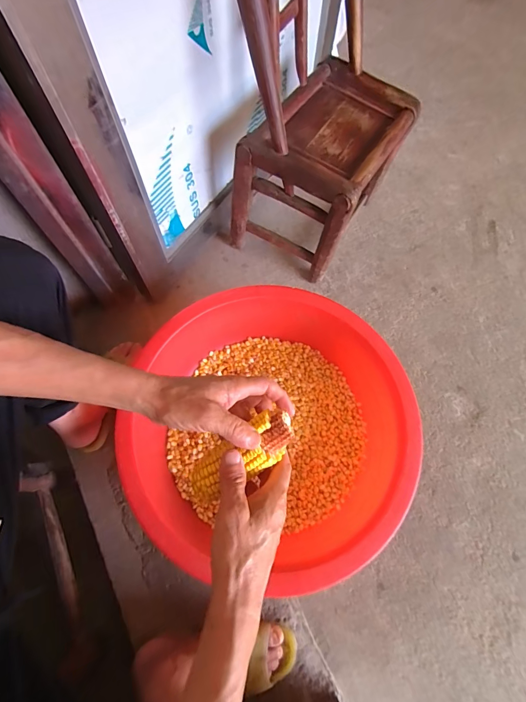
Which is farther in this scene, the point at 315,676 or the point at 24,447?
the point at 24,447

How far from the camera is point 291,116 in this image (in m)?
0.68

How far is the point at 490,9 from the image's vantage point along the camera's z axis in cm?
137.9

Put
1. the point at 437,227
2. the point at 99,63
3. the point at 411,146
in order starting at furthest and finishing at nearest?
the point at 411,146 > the point at 437,227 > the point at 99,63

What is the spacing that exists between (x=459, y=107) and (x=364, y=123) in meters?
0.74

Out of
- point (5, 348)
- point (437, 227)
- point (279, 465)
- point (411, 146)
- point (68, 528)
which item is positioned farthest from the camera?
point (411, 146)

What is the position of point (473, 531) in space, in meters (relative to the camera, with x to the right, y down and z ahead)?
(0.413, 0.354, 0.660)

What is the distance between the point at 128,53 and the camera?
45.1cm

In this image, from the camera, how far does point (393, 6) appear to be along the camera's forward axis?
134.4cm

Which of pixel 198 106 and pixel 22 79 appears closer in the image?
pixel 22 79

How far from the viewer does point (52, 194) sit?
53.3 cm

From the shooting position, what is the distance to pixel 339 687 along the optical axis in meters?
0.57

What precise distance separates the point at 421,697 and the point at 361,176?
90.5 cm

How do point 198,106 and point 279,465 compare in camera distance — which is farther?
point 198,106

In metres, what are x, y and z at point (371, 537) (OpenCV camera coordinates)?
(0.168, 0.287, 0.522)

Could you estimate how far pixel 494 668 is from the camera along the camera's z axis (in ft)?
1.91

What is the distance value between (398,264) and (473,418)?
0.42m

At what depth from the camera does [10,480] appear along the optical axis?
399 mm

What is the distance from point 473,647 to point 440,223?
96.0 centimetres

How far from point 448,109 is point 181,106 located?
1.06m

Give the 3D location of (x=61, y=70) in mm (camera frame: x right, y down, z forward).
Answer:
(-229, -319, 375)

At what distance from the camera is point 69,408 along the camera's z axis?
55.2 cm

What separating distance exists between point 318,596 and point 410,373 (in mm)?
491
